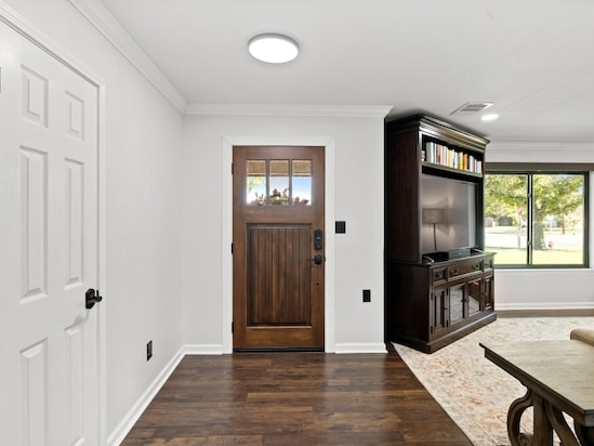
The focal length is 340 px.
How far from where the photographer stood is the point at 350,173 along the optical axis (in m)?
3.31

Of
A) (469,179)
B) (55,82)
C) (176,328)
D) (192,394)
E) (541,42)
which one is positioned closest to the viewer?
(55,82)

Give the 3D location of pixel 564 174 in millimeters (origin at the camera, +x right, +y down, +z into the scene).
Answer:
(3857, -693, 4896)

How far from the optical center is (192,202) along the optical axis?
3269 millimetres

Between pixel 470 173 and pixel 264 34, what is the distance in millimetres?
3136

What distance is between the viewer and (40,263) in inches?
54.6

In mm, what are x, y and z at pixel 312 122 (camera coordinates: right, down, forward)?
(146, -958, 3286)

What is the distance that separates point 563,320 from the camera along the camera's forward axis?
4233 mm

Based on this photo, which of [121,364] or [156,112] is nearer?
[121,364]

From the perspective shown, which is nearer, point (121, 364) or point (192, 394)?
point (121, 364)

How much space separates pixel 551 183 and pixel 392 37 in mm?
4290

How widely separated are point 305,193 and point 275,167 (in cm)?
38

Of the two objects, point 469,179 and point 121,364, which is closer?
point 121,364

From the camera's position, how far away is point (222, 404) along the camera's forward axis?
237 cm

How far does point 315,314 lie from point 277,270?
0.56 m

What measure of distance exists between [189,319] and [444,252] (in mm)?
2776

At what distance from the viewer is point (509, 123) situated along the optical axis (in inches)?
151

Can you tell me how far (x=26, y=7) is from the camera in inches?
51.8

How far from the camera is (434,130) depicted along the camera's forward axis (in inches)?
139

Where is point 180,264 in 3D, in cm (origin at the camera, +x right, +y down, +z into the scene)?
(-109, 39, 320)

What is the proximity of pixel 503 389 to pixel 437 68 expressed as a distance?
2.42m

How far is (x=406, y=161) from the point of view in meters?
3.47

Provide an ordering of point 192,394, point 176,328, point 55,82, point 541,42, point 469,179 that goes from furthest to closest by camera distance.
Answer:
point 469,179 → point 176,328 → point 192,394 → point 541,42 → point 55,82
